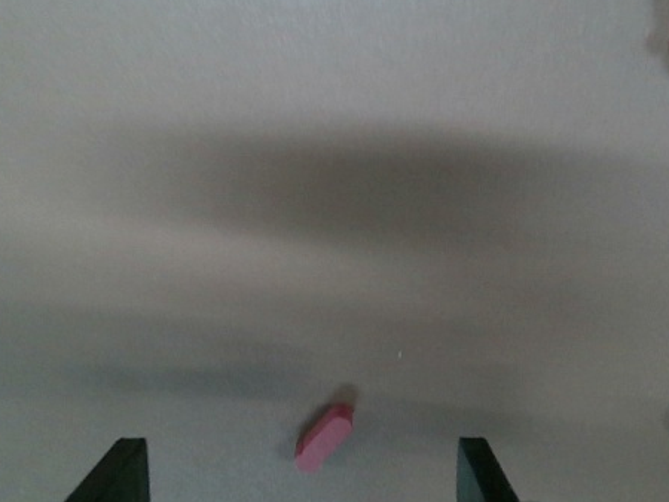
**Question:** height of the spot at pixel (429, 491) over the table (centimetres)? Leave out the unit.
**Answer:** 0.0

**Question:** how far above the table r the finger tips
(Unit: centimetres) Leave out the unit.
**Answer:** 3.9

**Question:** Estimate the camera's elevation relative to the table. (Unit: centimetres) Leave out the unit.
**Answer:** 17.4

